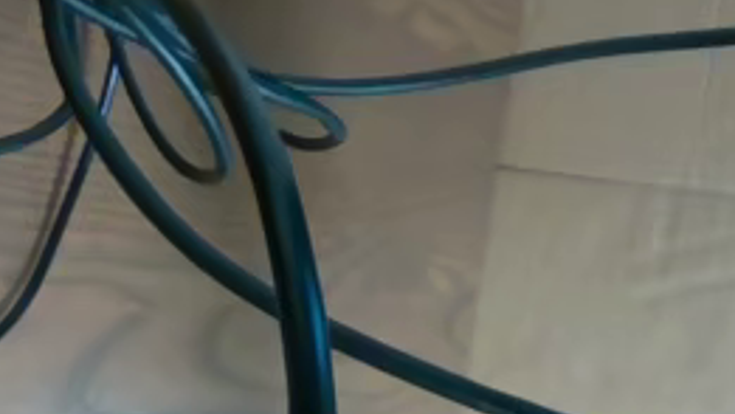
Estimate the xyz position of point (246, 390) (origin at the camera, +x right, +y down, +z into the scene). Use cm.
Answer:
(-6.6, 9.9, 48.3)

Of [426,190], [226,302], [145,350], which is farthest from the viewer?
[426,190]

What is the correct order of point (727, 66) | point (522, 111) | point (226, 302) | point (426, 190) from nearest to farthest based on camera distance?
point (226, 302)
point (426, 190)
point (727, 66)
point (522, 111)

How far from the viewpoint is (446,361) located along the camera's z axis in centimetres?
81.7

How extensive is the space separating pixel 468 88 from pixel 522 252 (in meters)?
0.189

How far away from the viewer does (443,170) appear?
0.737m

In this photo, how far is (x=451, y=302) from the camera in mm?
809

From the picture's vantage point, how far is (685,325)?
2.734 ft

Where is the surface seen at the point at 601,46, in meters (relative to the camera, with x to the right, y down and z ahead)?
(0.210, -0.143, 0.863)

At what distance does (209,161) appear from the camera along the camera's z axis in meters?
0.424

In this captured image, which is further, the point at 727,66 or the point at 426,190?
the point at 727,66

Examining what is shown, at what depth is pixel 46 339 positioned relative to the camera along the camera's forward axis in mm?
335

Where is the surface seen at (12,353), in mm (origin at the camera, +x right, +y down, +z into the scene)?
(-128, 53, 318)

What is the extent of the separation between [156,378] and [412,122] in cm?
31.7

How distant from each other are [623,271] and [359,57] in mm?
402

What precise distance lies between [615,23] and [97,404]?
2.117 feet

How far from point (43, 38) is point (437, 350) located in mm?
540

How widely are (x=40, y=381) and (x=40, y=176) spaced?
0.256 feet

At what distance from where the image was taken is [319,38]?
51.1 centimetres

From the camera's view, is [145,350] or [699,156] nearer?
[145,350]

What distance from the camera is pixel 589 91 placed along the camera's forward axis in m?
0.868

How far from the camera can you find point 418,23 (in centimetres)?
64.8
